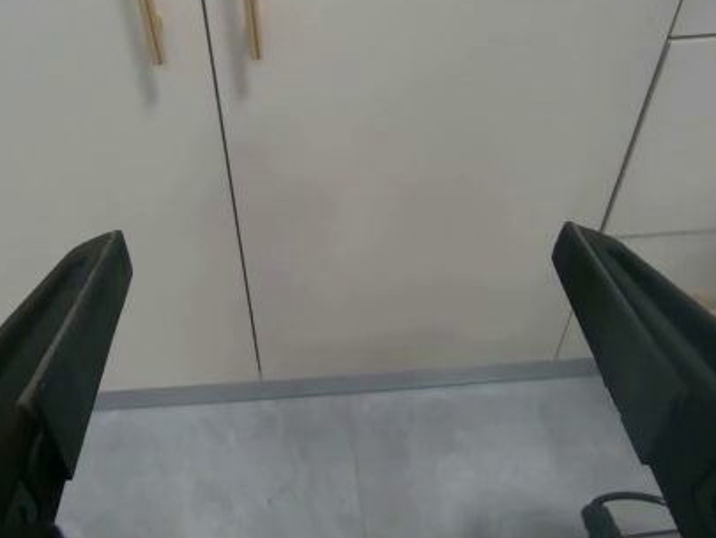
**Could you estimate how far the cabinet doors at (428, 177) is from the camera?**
58.6 centimeters

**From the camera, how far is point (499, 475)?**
78.8 centimeters

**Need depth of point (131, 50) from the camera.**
45.6 centimeters

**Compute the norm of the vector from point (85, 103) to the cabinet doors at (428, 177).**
32.7 centimeters

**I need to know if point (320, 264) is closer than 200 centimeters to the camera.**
Yes

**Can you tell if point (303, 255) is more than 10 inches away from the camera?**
Yes

